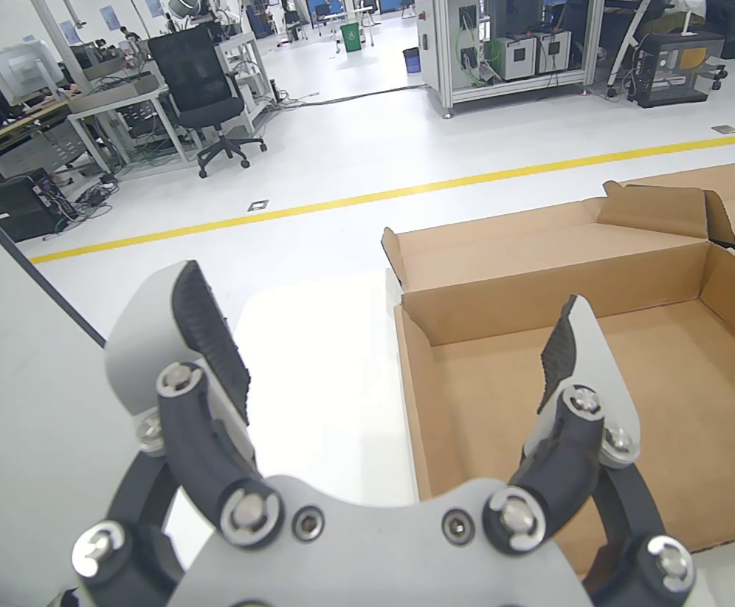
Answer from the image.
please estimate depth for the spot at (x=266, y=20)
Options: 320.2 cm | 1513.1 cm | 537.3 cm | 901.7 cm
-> 537.3 cm
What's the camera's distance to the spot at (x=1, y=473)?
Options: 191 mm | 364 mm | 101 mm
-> 364 mm
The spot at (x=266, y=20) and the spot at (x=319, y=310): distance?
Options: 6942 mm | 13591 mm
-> 6942 mm
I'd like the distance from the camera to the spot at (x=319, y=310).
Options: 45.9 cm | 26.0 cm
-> 45.9 cm
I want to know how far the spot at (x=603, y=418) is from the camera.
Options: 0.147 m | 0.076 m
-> 0.076 m
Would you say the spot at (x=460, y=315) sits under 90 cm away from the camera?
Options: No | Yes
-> Yes
